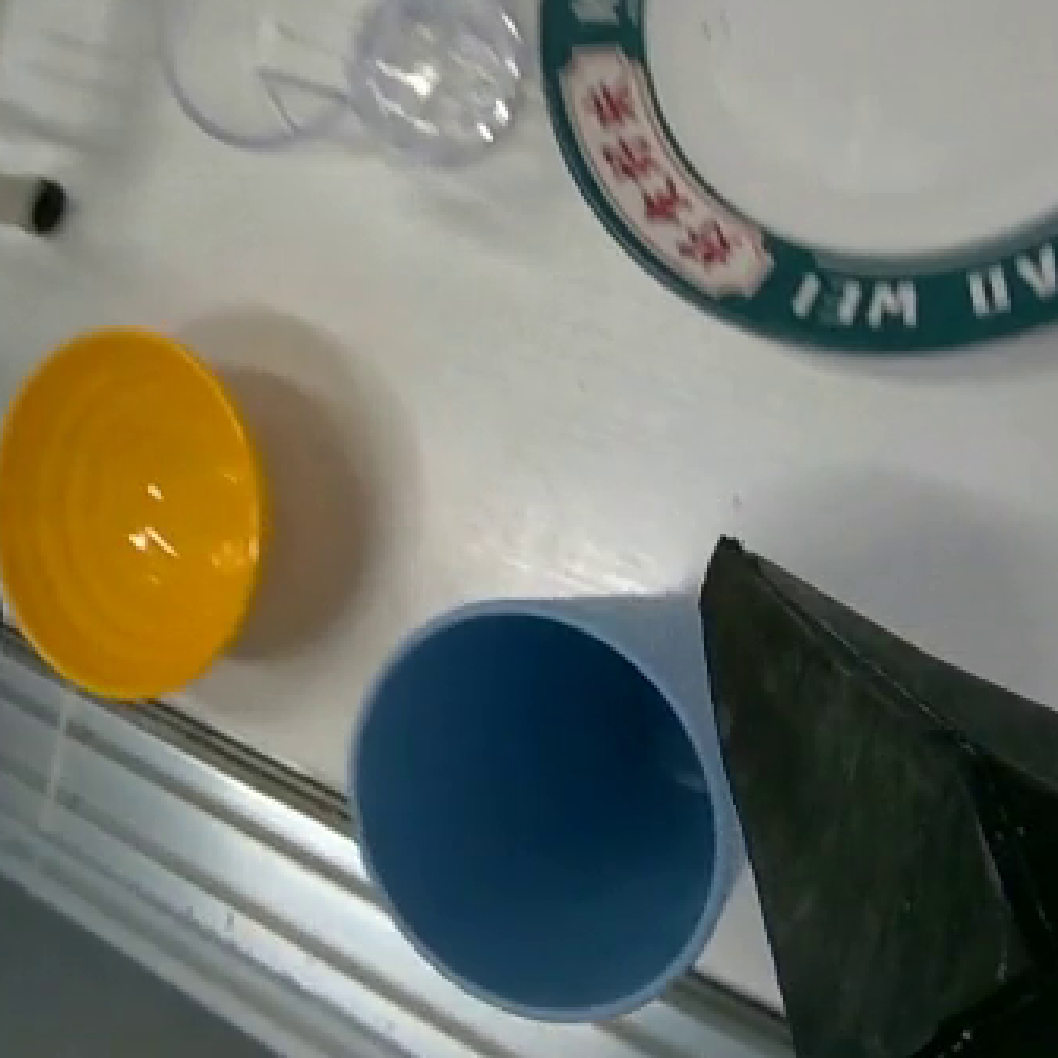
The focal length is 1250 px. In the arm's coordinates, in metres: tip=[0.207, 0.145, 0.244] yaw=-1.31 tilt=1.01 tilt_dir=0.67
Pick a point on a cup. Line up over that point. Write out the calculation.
Cup: at (554, 806)
Where the gripper would land: (832, 493)
Gap right in the image ~ -0.055 m
Gap up in the image ~ -0.081 m
Image right, in the arm's axes = (cos(yaw), sin(yaw)) = (cos(-1.31), sin(-1.31)) = (0.258, -0.966)
Image up, in the arm's axes = (-sin(yaw), cos(yaw)) = (0.966, 0.258)
Move = gap right * image right + gap up * image up = -0.055 * (0.258, -0.966) + (-0.081) * (0.966, 0.258) = (-0.092, 0.032) m
Goal = tip + move = (0.207, 0.145) + (-0.092, 0.032) = (0.115, 0.177) m
Distance to move = sqrt((-0.092)**2 + 0.032**2) = 0.097 m
Lined up to begin with (within 0.02 m)? 0.097 >= 0.02, so no
